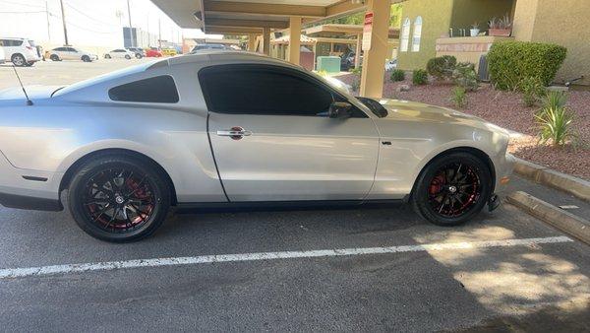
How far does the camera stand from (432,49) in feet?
65.0

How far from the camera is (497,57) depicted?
11.6 meters

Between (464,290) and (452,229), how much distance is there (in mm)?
1177

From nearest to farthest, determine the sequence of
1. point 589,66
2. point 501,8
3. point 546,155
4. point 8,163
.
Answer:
point 8,163 → point 546,155 → point 589,66 → point 501,8

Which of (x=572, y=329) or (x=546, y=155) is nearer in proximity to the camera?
(x=572, y=329)

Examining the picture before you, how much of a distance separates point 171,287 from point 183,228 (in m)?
1.06

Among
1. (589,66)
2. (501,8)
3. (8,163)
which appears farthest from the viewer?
(501,8)

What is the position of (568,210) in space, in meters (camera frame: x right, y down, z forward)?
(2.99, 0.48, 4.91)

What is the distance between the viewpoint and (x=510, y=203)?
5195 mm

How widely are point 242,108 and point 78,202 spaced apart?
1.55m

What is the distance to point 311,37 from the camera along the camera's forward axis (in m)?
42.2

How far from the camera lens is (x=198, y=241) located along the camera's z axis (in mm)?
3965

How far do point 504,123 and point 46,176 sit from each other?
8.24 m

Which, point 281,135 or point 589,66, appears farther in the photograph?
point 589,66

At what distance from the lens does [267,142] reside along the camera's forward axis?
383 centimetres

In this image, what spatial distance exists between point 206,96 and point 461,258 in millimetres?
2565

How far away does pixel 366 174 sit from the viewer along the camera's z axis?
4094 mm

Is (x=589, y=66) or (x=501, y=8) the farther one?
(x=501, y=8)

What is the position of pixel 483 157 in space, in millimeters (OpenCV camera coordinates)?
(1813, -90, 4332)

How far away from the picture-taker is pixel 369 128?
404 cm

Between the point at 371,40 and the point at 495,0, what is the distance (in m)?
12.5

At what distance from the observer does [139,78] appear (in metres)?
3.80

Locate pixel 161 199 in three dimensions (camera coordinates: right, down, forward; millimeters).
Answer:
(-1123, 278, 3791)
